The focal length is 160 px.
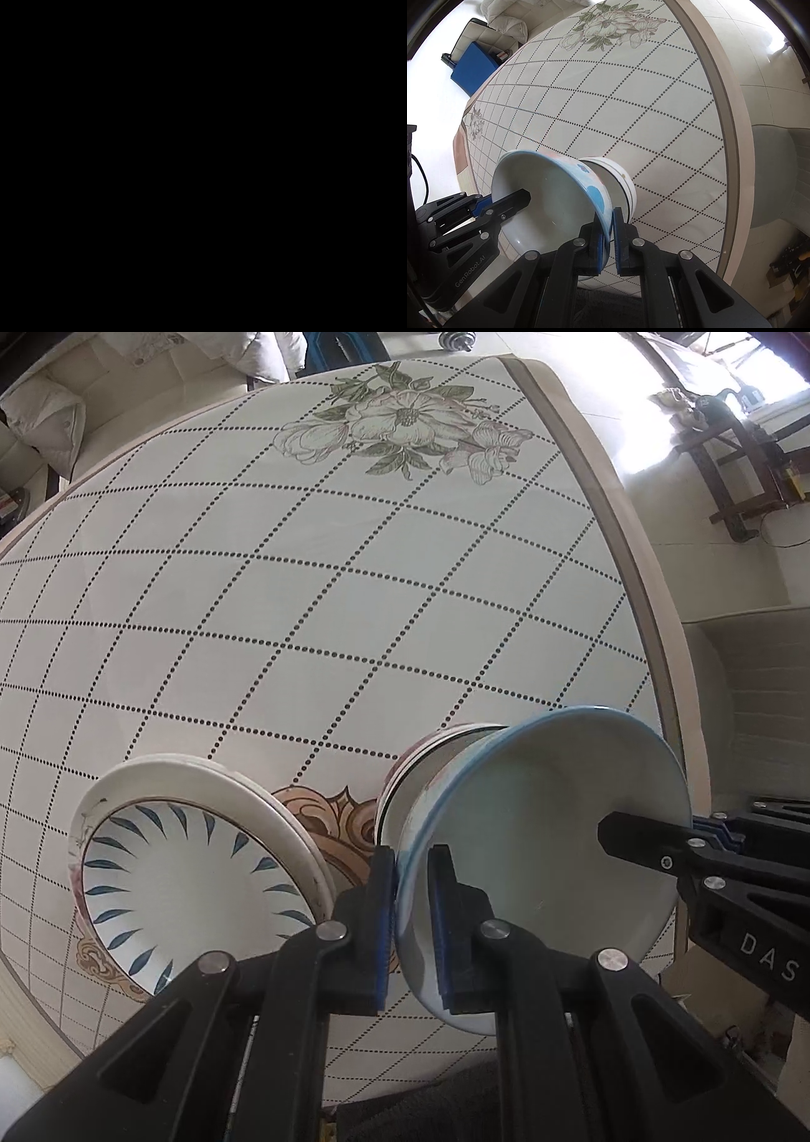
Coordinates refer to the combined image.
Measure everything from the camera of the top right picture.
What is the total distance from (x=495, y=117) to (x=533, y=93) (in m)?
0.178

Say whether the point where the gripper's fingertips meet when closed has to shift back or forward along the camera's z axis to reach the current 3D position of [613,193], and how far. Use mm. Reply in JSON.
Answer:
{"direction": "forward", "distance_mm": 25}

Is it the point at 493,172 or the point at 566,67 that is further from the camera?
the point at 493,172

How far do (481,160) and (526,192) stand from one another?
1.527 ft

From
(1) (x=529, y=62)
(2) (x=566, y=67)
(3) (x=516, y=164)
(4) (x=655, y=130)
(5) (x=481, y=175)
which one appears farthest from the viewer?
(5) (x=481, y=175)

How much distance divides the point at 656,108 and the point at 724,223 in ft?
0.705

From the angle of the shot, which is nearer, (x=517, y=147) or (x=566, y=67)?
(x=566, y=67)

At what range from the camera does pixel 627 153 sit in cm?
23.1

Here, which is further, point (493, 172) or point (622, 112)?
point (493, 172)

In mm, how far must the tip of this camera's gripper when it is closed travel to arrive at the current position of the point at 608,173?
41

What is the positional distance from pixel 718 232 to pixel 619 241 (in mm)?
233

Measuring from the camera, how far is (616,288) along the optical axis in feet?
1.029

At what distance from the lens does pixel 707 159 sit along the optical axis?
188 mm

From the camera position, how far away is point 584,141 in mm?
252

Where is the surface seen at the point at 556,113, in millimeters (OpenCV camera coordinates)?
(-94, -106, 261)

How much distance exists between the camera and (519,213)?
0.138m

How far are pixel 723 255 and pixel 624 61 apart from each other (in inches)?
15.22

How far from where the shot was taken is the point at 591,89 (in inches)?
8.93

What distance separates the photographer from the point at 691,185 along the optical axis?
205mm

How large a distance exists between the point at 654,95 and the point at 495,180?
22.1cm

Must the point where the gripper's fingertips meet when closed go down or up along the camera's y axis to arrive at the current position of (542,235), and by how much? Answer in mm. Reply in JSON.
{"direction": "down", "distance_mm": 31}

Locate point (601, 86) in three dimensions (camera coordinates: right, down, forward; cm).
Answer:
(-0.8, -13.3, 22.0)

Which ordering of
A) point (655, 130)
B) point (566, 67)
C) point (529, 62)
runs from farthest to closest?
point (529, 62), point (566, 67), point (655, 130)

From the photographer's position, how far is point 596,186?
10.0 cm

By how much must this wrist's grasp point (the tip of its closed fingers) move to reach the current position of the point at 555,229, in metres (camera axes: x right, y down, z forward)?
(-0.056, 0.026, 0.022)

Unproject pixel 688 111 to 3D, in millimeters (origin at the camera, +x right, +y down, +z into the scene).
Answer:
(114, -84, 183)

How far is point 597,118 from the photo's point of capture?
9.26 inches
